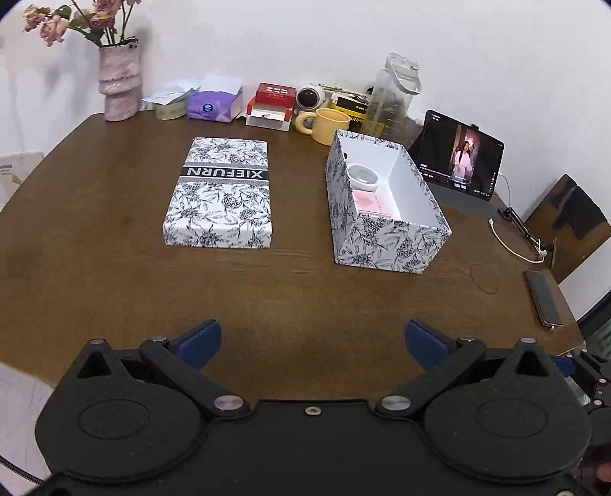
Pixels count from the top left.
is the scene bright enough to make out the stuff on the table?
Yes, it's well lit and the objects on the table are easy to make out.
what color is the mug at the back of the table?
The mug is yellow.
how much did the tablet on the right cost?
The photo doesn't show what the tablet cost, so I can't tell.
From where this photo was taken, how far away is the wooden table at <115, 286>? (in m) Leave out the unit.
0.313
